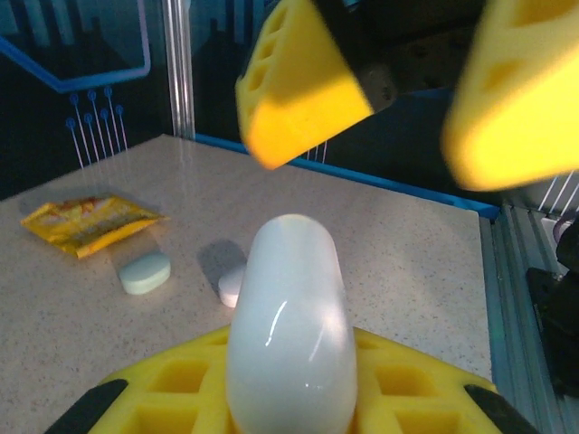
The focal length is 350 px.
[request] Farther one, the pale-green case at (146, 272) or the yellow packet at (91, 221)?
1) the pale-green case
2) the yellow packet
[reply] 2) the yellow packet
[request] Okay, the point at (406, 390) versus the point at (36, 89): which one's closer to the camera?
1) the point at (36, 89)
2) the point at (406, 390)
[reply] 2) the point at (406, 390)
[request] I want to know how far the point at (309, 82) is from the pale-green case at (146, 272).
1) 339 millimeters
2) 60 millimeters
3) 190 millimeters
4) 107 millimeters
[reply] 1) 339 millimeters
